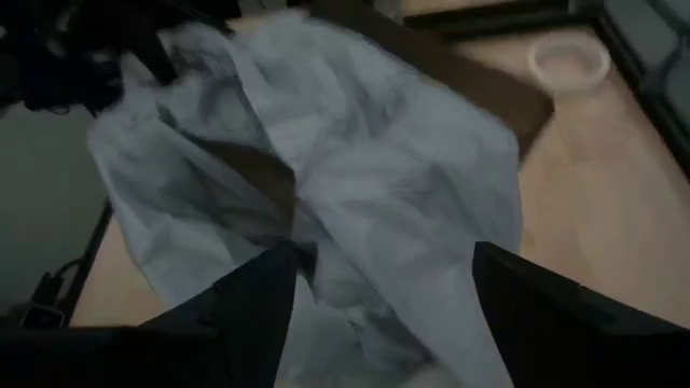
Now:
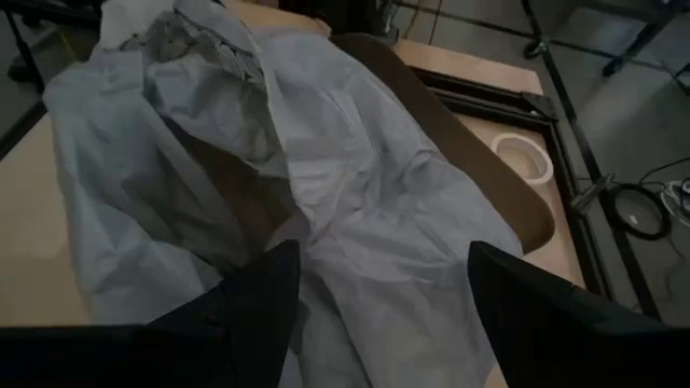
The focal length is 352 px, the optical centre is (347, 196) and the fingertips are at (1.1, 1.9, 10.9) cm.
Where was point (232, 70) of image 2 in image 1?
[222, 76]
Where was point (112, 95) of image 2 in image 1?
[136, 128]
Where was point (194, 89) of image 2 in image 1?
[198, 103]
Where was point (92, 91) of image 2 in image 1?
[119, 129]
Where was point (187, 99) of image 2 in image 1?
[194, 112]
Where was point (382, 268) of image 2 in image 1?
[361, 190]
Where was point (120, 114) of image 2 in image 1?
[144, 140]
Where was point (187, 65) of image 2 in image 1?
[189, 85]
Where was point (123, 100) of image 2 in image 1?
[144, 129]
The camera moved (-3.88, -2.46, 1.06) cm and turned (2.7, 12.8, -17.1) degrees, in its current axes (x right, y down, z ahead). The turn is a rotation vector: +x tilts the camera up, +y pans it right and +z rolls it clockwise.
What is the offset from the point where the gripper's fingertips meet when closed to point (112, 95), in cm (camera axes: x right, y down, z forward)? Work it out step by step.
Same point in image 1: (136, 128)
Lens distortion: small
Corrected for the turn = (136, 128) rotated by (-2.7, -12.8, 17.1) degrees = (50, 54)
Parallax in x = 50 - 112 = -62 px
Pixels from centre = 50 - 347 = -297 px
Depth = (focal length * move right - pixels from centre * move ahead) / parallax = (352 * (-3.88) - (-297) * 1.06) / (-62) = (-1365.76 - (-314.82)) / (-62) = -1050.94 / (-62) = 17.0 cm
Right of the camera ≈ -11.5 cm
Down from the camera ≈ -5.0 cm
Offset = (right, down, depth) - fingertips = (-11.5, -5.0, 17.0) - (1.1, 1.9, 10.9) = (-12.6, -6.9, 6.1) cm
Would closing now pinch that exact spot? no
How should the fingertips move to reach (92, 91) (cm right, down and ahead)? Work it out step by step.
Same point in image 1: (119, 129)
Lens distortion: small
Corrected for the turn = (119, 129) rotated by (-2.7, -12.8, 17.1) degrees = (27, 47)
Parallax in x = 27 - 92 = -65 px
Pixels from centre = 27 - 347 = -320 px
Depth = (focal length * move right - pixels from centre * move ahead) / parallax = (352 * (-3.88) - (-320) * 1.06) / (-65) = (-1365.76 - (-339.2)) / (-65) = -1026.56 / (-65) = 15.8 cm
Right of the camera ≈ -11.6 cm
Down from the camera ≈ -4.8 cm
Offset = (right, down, depth) - fingertips = (-11.6, -4.8, 15.8) - (1.1, 1.9, 10.9) = (-12.7, -6.7, 4.9) cm
Would closing now pinch that exact spot? no
